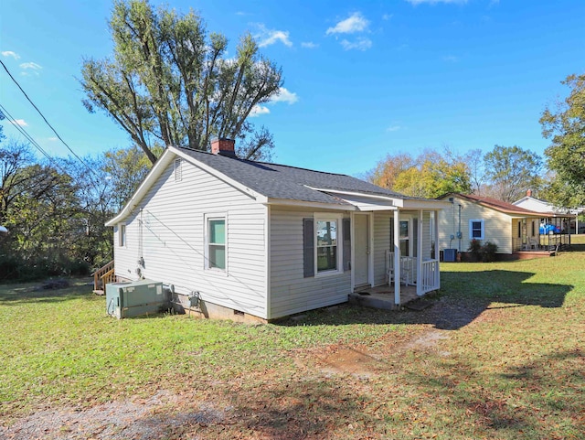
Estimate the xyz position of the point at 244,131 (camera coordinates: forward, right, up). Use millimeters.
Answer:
(23609, -3519, 6501)

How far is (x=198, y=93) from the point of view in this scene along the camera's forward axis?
20.3 metres

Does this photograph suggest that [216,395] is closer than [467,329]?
Yes

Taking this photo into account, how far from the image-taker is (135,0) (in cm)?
1820

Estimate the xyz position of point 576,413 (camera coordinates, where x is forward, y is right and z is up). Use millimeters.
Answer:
(3318, 2925, -1988)

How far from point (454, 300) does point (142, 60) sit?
20.0m

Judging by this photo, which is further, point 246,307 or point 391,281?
point 391,281

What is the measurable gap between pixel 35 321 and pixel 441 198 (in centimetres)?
2141

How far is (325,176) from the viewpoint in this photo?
483 inches

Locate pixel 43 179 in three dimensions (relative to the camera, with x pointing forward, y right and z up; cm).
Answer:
(1875, -1450, 234)

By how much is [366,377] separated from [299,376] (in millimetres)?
913

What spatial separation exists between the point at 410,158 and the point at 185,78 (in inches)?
1124

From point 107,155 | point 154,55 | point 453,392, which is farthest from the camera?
point 107,155

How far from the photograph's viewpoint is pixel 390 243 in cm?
1005

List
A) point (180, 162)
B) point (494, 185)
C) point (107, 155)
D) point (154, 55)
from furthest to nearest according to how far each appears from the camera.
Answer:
point (494, 185)
point (107, 155)
point (154, 55)
point (180, 162)

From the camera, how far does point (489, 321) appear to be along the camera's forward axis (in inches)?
273

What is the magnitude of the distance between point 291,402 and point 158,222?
8180 mm

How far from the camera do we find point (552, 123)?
20453 mm

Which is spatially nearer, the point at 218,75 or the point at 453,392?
the point at 453,392

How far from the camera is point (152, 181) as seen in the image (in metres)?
10.5

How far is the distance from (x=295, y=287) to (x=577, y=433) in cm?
496

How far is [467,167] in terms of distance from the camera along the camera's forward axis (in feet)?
131

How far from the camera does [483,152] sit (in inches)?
1939
